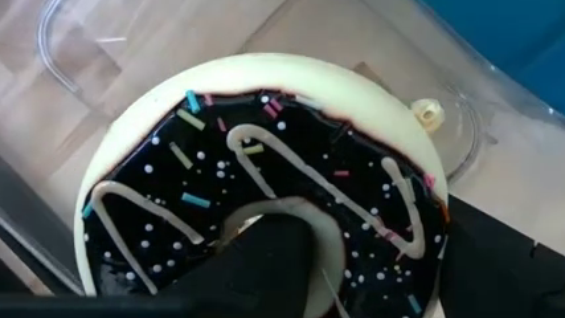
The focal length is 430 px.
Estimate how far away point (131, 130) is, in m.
0.077
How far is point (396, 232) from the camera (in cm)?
8.2
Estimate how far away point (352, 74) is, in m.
0.087
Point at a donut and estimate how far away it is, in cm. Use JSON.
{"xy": [267, 133], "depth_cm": 7.6}
